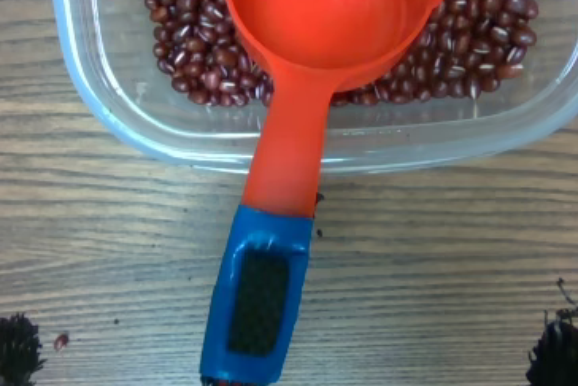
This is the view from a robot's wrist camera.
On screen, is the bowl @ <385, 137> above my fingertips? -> yes
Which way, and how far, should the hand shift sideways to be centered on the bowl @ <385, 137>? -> 2.8 centimetres to the right
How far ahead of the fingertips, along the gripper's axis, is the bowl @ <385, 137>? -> 7.0 centimetres
